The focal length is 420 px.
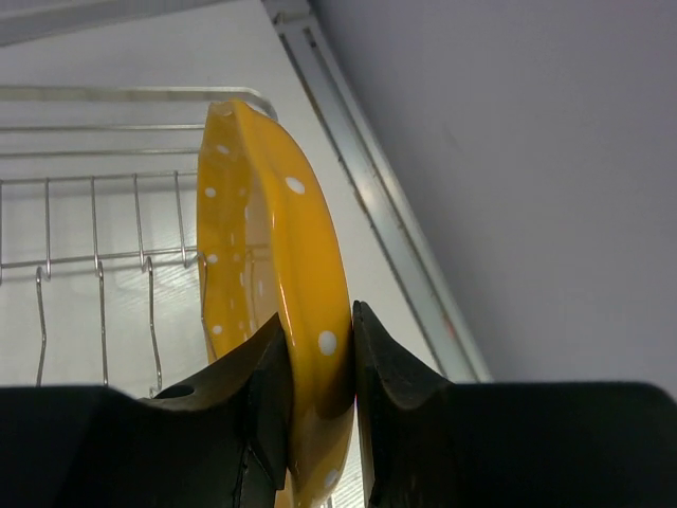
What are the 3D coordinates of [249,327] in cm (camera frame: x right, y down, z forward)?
(-4.6, 3.6, 21.2)

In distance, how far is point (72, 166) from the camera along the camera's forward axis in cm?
33.3

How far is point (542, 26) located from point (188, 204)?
0.932 ft

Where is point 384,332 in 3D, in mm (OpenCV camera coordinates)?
(12, 20, 111)

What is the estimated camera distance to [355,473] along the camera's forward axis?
0.349 meters

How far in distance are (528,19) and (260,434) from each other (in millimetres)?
273

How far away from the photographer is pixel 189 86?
0.374 meters

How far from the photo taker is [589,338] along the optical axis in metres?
0.298

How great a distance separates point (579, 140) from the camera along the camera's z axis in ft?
0.813

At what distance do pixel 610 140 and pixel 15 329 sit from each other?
411 millimetres

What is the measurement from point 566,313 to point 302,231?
261 millimetres

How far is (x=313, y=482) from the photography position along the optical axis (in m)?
0.114

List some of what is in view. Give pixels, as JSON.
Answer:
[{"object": "yellow white-dotted plate", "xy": [270, 275]}]

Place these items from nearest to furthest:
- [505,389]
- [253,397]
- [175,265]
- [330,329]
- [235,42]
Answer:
[505,389]
[253,397]
[330,329]
[175,265]
[235,42]

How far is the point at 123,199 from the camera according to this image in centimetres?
33.9

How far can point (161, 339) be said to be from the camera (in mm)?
326

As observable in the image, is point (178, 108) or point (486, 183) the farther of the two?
point (178, 108)

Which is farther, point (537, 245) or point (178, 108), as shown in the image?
point (178, 108)
